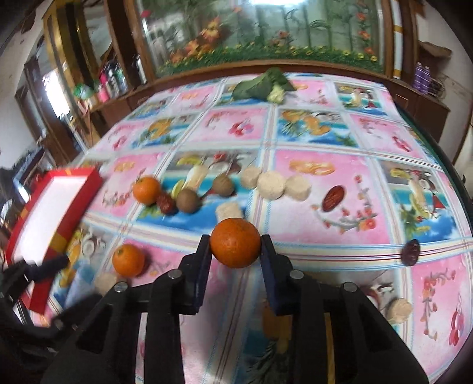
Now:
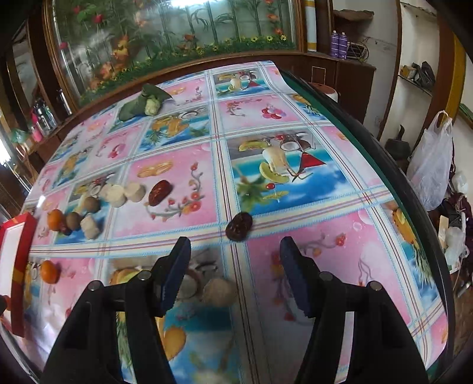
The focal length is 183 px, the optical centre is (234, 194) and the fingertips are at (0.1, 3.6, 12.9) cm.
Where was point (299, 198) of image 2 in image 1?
[436, 235]
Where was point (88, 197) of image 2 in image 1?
[219, 176]
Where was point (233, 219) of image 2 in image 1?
[406, 244]
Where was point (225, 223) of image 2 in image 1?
[397, 246]
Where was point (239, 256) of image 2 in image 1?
[407, 280]
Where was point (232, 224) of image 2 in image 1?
[408, 249]
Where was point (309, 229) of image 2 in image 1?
[441, 263]
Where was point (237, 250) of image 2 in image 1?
[406, 274]
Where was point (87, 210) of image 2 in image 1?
[212, 191]
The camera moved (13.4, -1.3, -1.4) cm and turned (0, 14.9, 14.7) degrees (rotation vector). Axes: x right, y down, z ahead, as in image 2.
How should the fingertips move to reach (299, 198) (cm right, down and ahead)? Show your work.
In image 1: (436, 235)
Lens distortion: too large to triangulate
Estimated depth ≈ 17.0 cm
Right of the camera ≈ 6.4 cm
Down from the camera ≈ 0.4 cm
From the fingertips = (right, down, depth) - fingertips = (6.4, 0.4, 17.0) - (0.1, 3.6, 12.9) = (6.3, -3.2, 4.1) cm
Between the fingers? no
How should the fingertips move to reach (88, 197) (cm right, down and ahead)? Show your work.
In image 1: (219, 176)
Lens distortion: too large to triangulate
Estimated depth ≈ 18.6 cm
Right of the camera ≈ -19.4 cm
Down from the camera ≈ 0.3 cm
From the fingertips = (right, down, depth) - fingertips = (-19.4, 0.3, 18.6) - (0.1, 3.6, 12.9) = (-19.5, -3.3, 5.7) cm
Between the fingers? no
